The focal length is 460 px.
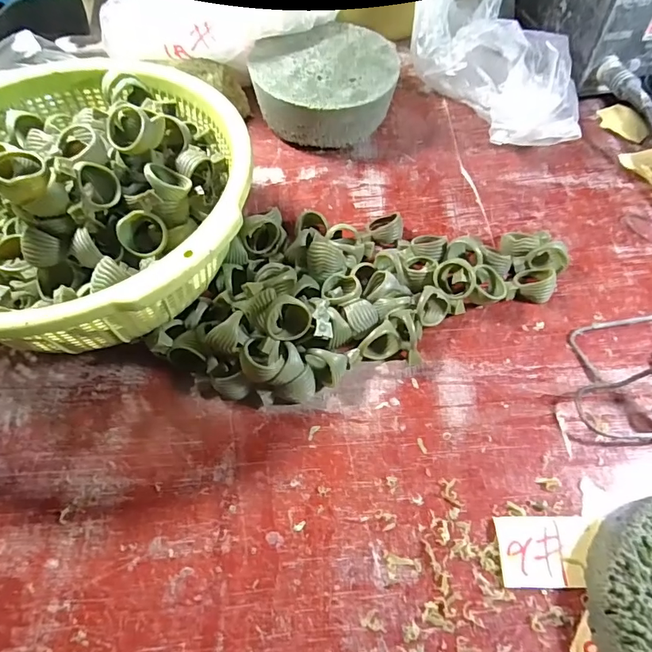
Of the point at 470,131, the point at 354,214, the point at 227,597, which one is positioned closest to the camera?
the point at 227,597

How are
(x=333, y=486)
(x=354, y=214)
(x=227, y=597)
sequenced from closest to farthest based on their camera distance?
(x=227, y=597) < (x=333, y=486) < (x=354, y=214)

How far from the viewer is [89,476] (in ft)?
0.761

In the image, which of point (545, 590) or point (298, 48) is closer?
point (545, 590)

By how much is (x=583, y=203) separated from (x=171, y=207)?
28.3 centimetres

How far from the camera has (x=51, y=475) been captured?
0.232 metres

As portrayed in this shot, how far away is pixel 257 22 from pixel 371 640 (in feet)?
1.321

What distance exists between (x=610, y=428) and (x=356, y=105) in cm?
25.9

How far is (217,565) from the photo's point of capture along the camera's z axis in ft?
0.692

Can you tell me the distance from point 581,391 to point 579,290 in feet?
0.239

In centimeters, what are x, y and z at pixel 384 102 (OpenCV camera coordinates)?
(4.4, -16.8, 34.5)

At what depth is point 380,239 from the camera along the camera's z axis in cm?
30.7

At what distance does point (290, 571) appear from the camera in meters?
0.210

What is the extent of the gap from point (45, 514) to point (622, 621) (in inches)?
10.19

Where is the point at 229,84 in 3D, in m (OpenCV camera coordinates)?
(-0.076, -0.190, 0.362)

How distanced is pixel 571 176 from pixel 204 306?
286 mm

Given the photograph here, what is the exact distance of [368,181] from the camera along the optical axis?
1.134 feet

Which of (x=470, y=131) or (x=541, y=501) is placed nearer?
(x=541, y=501)

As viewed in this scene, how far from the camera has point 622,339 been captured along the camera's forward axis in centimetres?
27.3

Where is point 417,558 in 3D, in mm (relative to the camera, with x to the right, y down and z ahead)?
(42, 108, 212)

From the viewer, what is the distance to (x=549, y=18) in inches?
15.14

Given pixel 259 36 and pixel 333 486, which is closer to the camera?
pixel 333 486

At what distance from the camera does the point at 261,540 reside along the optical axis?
21.6cm
